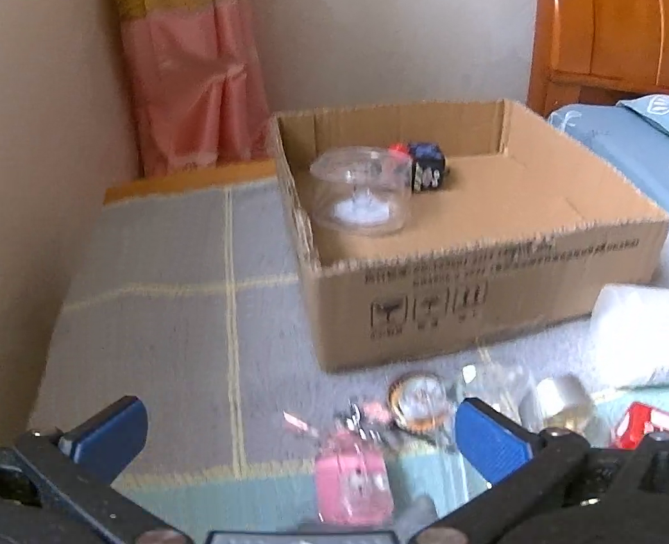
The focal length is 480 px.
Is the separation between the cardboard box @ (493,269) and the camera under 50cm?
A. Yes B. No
A
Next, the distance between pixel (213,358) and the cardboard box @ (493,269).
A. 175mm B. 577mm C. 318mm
A
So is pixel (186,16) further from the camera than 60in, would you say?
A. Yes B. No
B
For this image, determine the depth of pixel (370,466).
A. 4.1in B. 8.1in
B
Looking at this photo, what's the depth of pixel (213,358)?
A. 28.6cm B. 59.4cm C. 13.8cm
A
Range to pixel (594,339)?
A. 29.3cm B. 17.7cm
A
